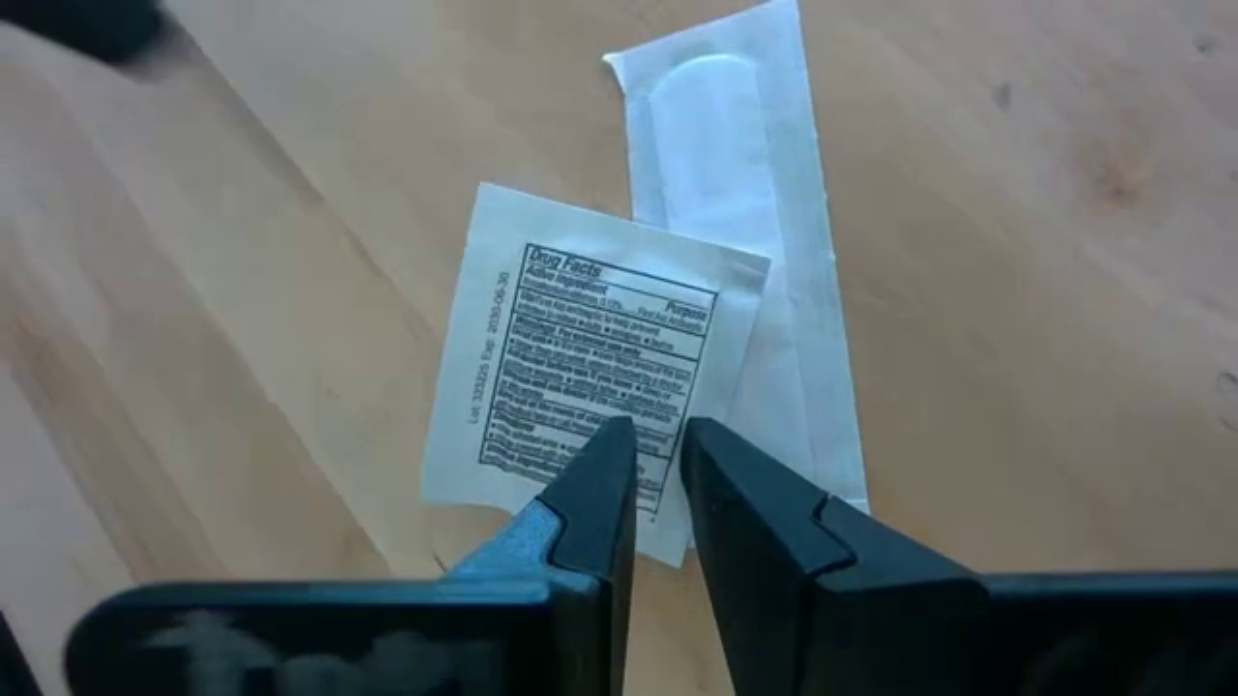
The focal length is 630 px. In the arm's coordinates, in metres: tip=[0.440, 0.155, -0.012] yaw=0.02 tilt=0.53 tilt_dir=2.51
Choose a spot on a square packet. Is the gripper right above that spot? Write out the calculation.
Square packet: at (589, 374)
Going straight down, the gripper lands at: (676, 451)
Error right in the image ≈ -0.014 m
Error up in the image ≈ 0.013 m
Image right, in the arm's axes = (cos(yaw), sin(yaw)) = (cos(0.02), sin(0.02)) = (1.000, 0.020)
Image up, in the arm's axes = (-sin(yaw), cos(yaw)) = (-0.020, 1.000)
Move = error right * image right + error up * image up = -0.014 * (1.000, 0.020) + 0.013 * (-0.020, 1.000) = (-0.014, 0.013) m
Goal = tip + move = (0.440, 0.155) + (-0.014, 0.013) = (0.426, 0.168) m
Distance to move = sqrt((-0.014)^2 + 0.013^2) = 0.019 m
Lined up (within 0.02 m)? 0.019 < 0.02, so yes
